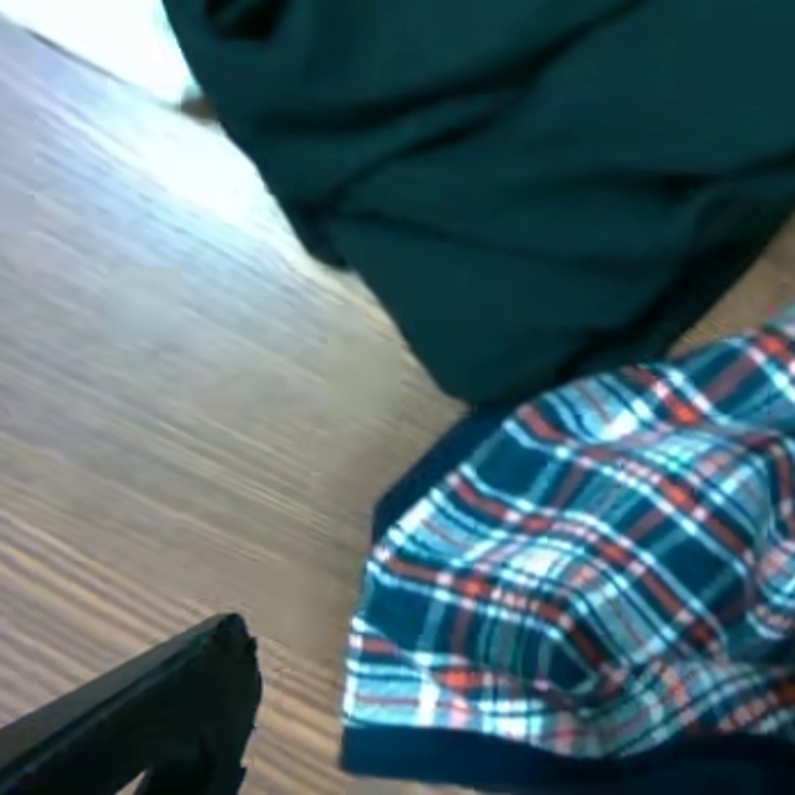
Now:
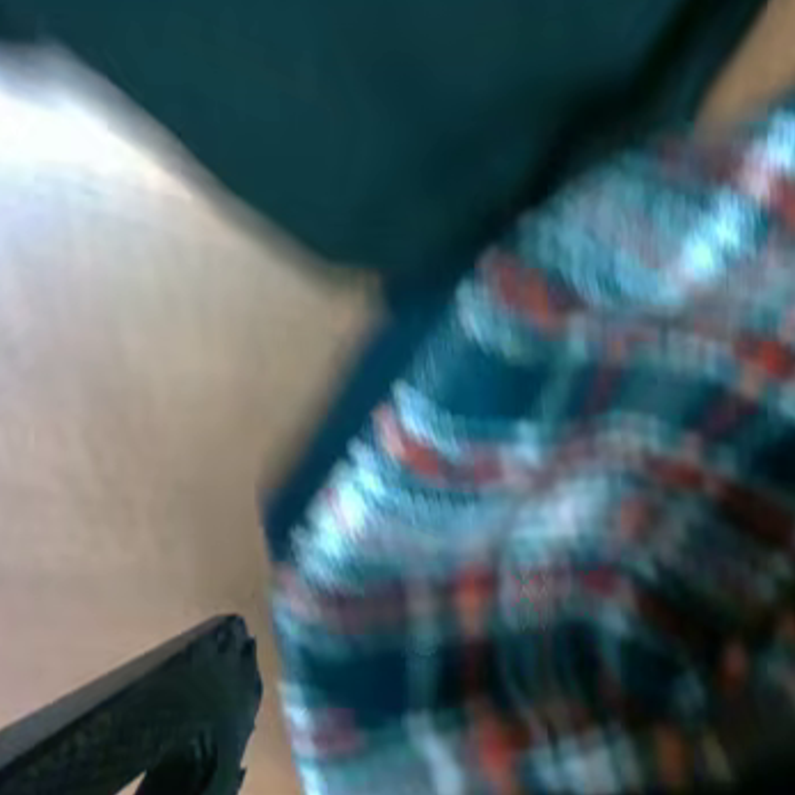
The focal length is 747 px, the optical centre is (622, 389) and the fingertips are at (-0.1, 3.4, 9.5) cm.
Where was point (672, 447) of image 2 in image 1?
[614, 535]
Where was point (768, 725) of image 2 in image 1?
[630, 725]
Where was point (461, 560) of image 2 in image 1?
[473, 572]
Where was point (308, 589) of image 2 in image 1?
[385, 563]
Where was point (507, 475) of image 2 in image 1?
[509, 528]
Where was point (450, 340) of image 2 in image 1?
[498, 436]
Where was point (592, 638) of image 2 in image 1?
[537, 640]
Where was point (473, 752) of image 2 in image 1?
[446, 692]
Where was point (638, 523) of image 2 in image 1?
[584, 577]
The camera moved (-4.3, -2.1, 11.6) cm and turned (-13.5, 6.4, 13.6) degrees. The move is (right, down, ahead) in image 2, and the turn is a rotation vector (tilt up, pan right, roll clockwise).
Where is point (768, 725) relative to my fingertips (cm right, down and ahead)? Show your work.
Same point in image 1: (630, 725)
Lens distortion: small
Corrected for the turn = (630, 725) rotated by (13.5, -6.4, -13.6) degrees = (603, 531)
Parallax in y = 531 - 725 = -194 px
Pixels from centre = 531 - 389 = 142 px
Depth = (focal length * move down - pixels from centre * move ahead) / parallax = (747 * (-2.1) - 142 * 11.6) / (-194) = (-1568.7 - 1647.2) / (-194) = -3215.9 / (-194) = 16.6 cm
Right of the camera = (x - centre x) * depth / focal length = (768 - 622) * 16.6 / 747 = 3.2 cm
Down from the camera = (y - centre y) * depth / focal length = (725 - 389) * 16.6 / 747 = 7.5 cm
From the fingertips = (right, down, depth) - fingertips = (3.2, 7.5, 16.6) - (-0.1, 3.4, 9.5) = (3.3, 4.1, 7.1) cm
Between the fingers? no
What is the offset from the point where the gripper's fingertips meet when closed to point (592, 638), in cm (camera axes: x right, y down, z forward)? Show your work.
Same point in image 1: (537, 640)
Lens distortion: small
Corrected for the turn = (537, 640) rotated by (13.5, -6.4, -13.6) degrees = (497, 481)
Parallax in y = 481 - 638 = -157 px
Pixels from centre = 481 - 389 = 92 px
Depth = (focal length * move down - pixels from centre * move ahead) / parallax = (747 * (-2.1) - 92 * 11.6) / (-157) = (-1568.7 - 1067.2) / (-157) = -2635.9 / (-157) = 16.8 cm
Right of the camera = (x - centre x) * depth / focal length = (592 - 622) * 16.8 / 747 = -0.7 cm
Down from the camera = (y - centre y) * depth / focal length = (638 - 389) * 16.8 / 747 = 5.6 cm
From the fingertips = (right, down, depth) - fingertips = (-0.7, 5.6, 16.8) - (-0.1, 3.4, 9.5) = (-0.6, 2.2, 7.3) cm
Between the fingers? no
